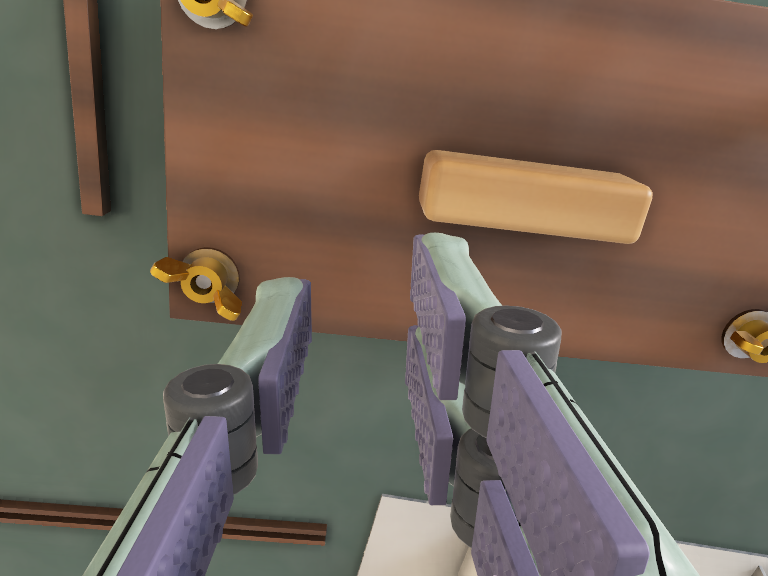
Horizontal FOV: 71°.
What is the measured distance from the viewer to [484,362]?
89 mm

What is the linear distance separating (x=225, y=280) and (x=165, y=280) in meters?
0.025

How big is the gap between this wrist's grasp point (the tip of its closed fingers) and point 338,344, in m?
0.242

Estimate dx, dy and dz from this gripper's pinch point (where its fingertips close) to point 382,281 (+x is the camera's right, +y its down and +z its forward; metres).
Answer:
(0.005, -0.016, 0.099)

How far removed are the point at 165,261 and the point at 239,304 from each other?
3.2cm

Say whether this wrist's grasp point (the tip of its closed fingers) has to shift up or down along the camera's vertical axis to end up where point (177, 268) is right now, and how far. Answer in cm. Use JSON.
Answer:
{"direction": "up", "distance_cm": 2.1}

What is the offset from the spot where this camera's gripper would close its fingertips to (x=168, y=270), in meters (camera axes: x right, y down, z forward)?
(-0.075, -0.020, 0.074)

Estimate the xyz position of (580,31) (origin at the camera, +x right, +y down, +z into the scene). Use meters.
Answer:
(0.070, -0.091, 0.193)

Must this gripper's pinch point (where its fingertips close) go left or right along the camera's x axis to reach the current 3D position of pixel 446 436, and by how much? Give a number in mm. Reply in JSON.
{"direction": "right", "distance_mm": 18}

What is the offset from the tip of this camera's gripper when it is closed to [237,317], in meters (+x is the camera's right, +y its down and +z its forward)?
(-0.052, -0.002, 0.082)

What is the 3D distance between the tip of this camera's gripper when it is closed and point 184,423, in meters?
0.050

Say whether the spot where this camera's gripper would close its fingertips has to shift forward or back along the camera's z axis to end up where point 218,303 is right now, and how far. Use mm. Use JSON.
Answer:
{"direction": "forward", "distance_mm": 80}

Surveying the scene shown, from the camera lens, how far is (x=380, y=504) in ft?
1.389

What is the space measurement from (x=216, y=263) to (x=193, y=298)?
0.017 m

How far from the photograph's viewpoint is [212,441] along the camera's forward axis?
82 mm

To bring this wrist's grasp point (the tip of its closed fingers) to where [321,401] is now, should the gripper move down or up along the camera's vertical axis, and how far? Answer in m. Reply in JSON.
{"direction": "down", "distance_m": 0.068}

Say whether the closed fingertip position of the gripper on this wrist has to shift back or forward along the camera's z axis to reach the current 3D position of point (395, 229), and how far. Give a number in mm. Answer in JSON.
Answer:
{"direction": "forward", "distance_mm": 90}

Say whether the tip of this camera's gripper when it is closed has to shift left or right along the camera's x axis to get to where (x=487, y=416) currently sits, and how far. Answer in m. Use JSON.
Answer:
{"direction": "right", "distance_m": 0.023}

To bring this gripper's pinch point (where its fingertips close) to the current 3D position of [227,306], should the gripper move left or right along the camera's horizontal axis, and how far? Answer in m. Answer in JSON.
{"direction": "left", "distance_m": 0.055}

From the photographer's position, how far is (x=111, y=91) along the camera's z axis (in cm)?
30.1
